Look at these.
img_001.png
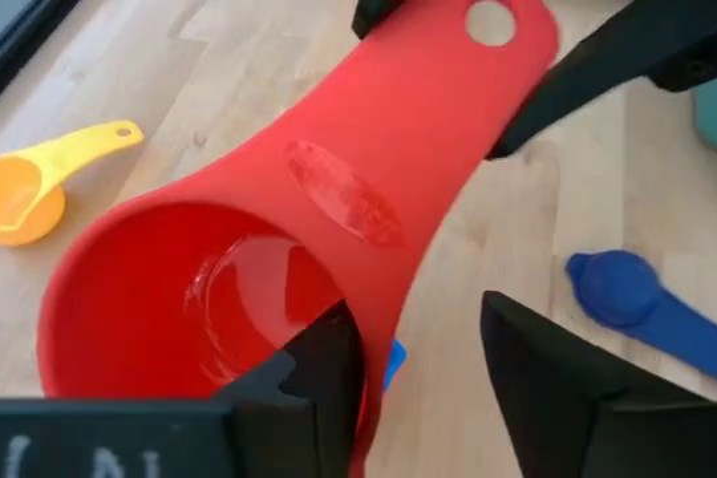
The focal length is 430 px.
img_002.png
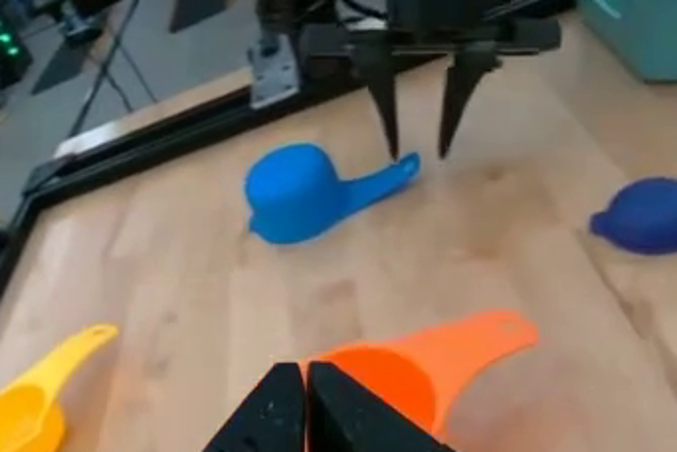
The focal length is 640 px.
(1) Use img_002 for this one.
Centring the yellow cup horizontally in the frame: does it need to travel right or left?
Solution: Right
